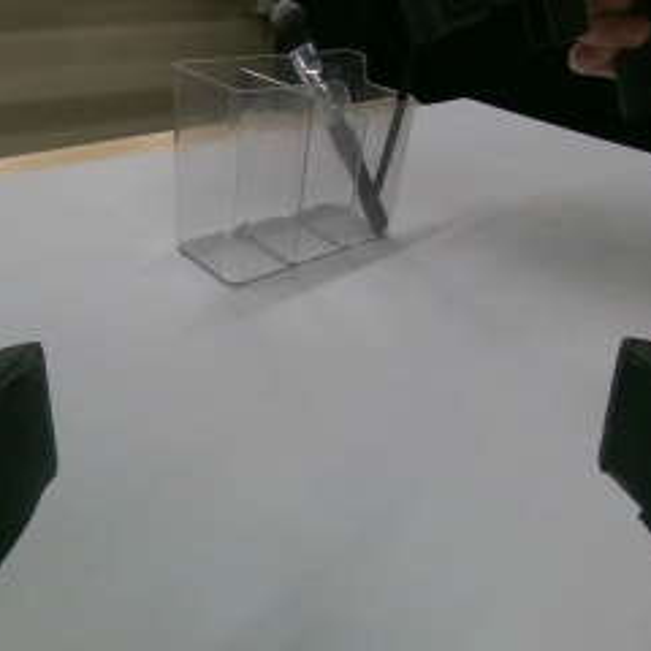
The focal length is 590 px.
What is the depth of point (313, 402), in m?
0.24
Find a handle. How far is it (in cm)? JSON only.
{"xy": [641, 63], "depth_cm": 32.0}
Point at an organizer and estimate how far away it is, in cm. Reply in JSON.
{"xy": [291, 145], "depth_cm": 28.4}
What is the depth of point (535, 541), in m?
0.20
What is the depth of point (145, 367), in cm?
25.3
